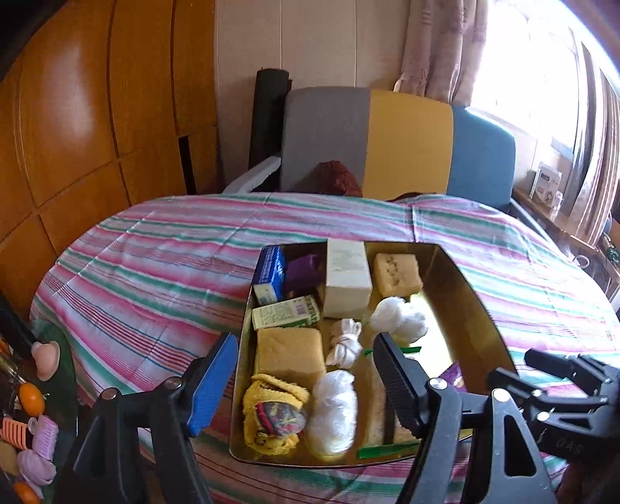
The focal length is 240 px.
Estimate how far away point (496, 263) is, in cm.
39.4
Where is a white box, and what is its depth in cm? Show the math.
Location: (346, 277)
Endpoints: (326, 277), (371, 280)
Size in pixels = √((371 - 326)² + (280 - 277)²) = 45 px
True size ≈ 5.1 cm
Depth = focal length · true size / size in pixels = 240 · 5.1 / 45 = 27.2 cm
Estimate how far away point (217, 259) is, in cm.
39.4
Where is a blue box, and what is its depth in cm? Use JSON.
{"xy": [271, 273], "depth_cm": 27.8}
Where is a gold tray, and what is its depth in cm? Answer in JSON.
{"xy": [473, 295], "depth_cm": 24.9}
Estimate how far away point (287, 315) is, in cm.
25.6
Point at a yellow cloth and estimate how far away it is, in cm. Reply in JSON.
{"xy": [254, 401], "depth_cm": 16.8}
